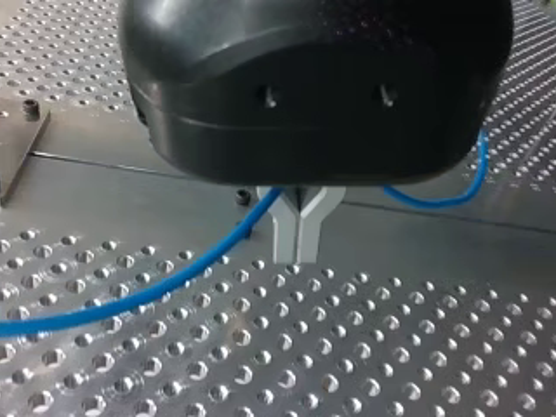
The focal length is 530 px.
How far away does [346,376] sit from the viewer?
0.802 ft

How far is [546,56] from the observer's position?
0.71 m

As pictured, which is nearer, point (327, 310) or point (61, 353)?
point (61, 353)

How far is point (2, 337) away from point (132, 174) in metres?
0.13

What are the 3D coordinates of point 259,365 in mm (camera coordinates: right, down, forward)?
(-8, 71, 238)

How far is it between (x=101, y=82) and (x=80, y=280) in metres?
0.20

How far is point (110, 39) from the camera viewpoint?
0.46 meters

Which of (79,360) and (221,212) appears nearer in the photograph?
(79,360)

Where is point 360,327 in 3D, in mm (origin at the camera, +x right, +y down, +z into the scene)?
(42, 61, 270)

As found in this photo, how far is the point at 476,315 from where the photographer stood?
298mm

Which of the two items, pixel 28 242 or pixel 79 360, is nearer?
pixel 79 360

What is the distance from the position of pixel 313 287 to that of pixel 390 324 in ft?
0.14

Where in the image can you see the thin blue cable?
(146, 294)

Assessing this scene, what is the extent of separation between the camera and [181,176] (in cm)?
33.0

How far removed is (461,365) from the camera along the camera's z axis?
266mm

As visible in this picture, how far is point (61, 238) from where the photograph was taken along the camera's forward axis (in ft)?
0.88

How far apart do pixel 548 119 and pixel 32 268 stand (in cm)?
50.2

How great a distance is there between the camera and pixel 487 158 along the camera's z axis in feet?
1.47
